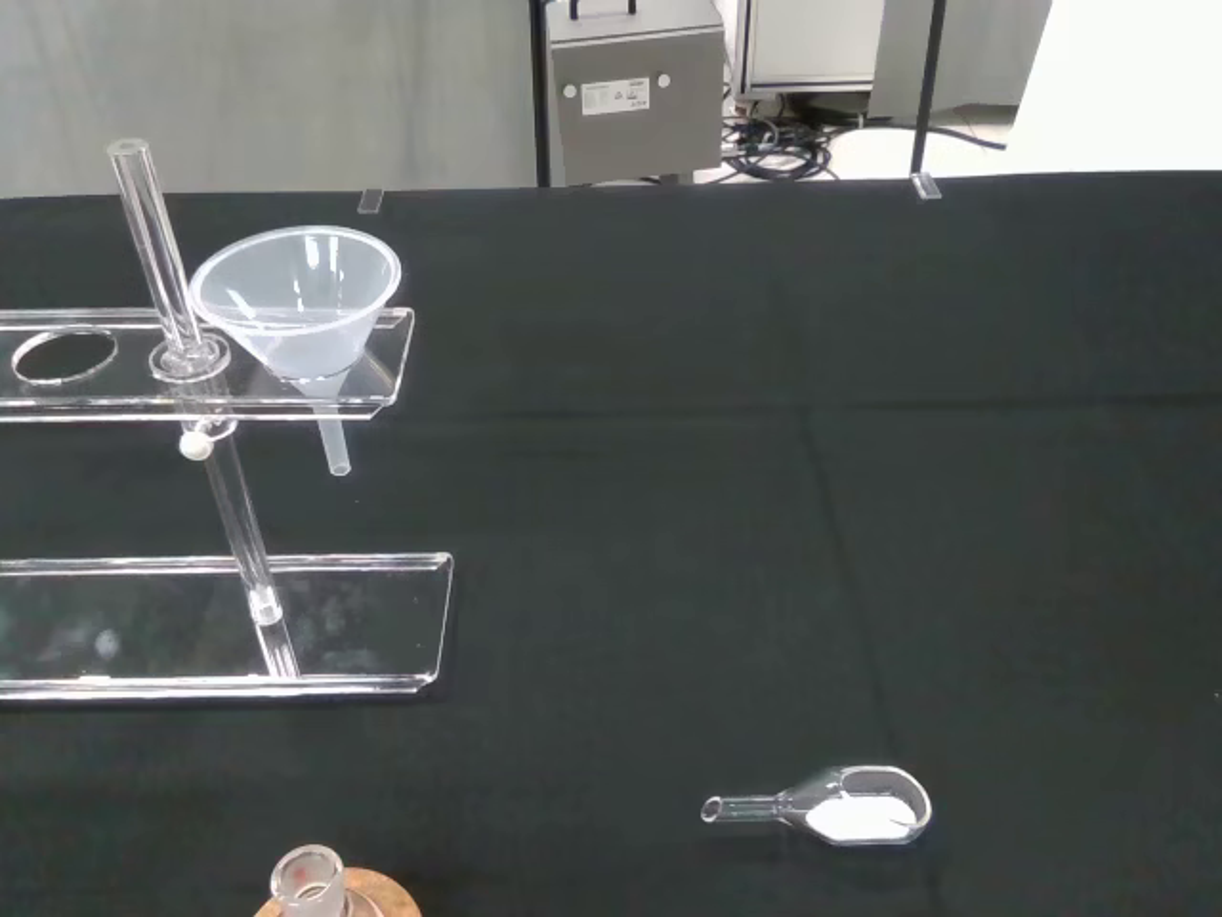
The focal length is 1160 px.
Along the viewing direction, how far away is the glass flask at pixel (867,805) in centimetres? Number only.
55.1

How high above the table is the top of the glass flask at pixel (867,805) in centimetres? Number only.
1.8

